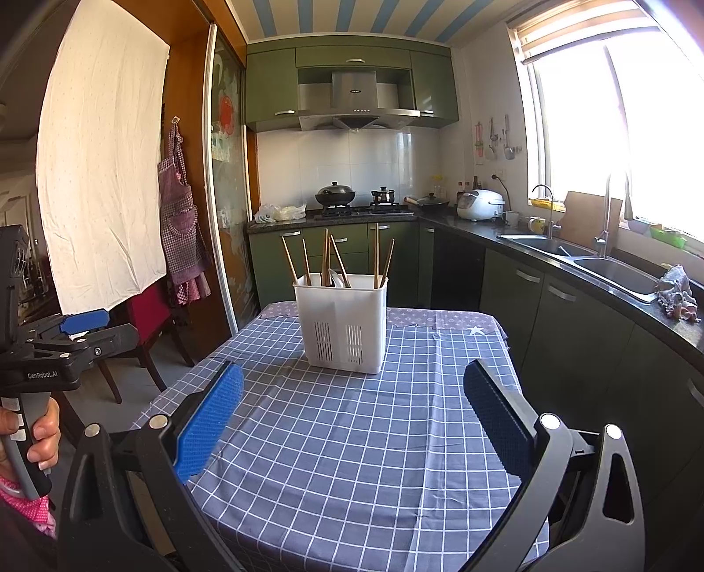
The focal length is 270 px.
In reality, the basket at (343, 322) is 0.14 meters wide.
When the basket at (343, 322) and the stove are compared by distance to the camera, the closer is the basket.
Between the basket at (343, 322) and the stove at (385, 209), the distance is 1.83 meters.
